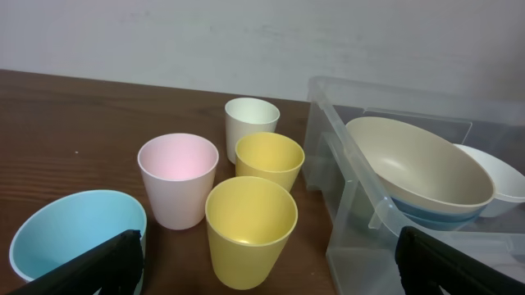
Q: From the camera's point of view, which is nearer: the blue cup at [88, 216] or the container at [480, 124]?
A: The blue cup
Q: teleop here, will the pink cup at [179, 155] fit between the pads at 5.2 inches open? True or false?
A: True
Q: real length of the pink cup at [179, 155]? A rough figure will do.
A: 4 inches
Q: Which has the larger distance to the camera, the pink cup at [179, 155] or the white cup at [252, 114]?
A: The white cup
